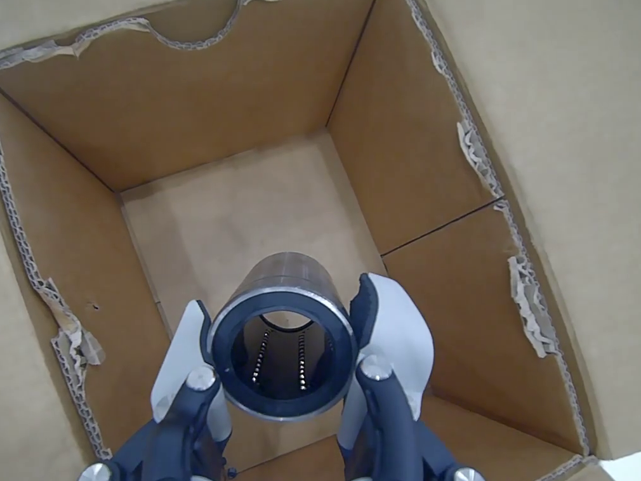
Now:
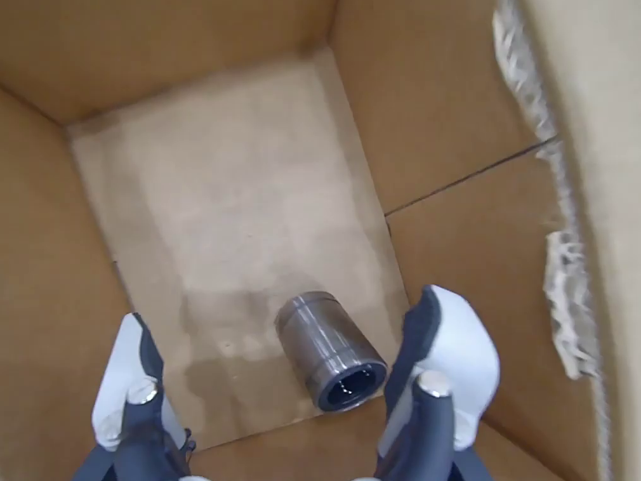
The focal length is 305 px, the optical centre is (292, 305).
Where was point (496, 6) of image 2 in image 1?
[459, 117]
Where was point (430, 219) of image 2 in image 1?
[420, 256]
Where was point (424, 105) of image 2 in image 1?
[410, 175]
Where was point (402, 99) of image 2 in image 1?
[392, 171]
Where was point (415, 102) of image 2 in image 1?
[403, 173]
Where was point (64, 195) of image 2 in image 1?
[121, 247]
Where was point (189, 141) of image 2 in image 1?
[220, 203]
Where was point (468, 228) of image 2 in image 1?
[451, 259]
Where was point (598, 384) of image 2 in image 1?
[560, 359]
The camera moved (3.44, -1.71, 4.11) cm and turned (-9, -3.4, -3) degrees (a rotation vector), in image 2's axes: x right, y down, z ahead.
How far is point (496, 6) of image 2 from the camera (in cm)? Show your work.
In image 1: (459, 117)
Lens distortion: too large to triangulate
Estimated depth ≈ 9.1 cm
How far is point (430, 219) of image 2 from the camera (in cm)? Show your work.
In image 1: (420, 256)
Lens distortion: small
Corrected for the turn = (420, 256) rotated by (9, 3.4, 3) degrees = (451, 211)
Disparity in x = 451 - 430 = 21 px
Pixels from centre = 451 - 292 = 159 px
Depth = (focal length × move right - pixels from centre × move ahead) / disparity = (305 × 3.44 - 159 × 4.11) / 21 = (1049.2 - 653.49) / 21 = 395.71 / 21 = 18.8 cm
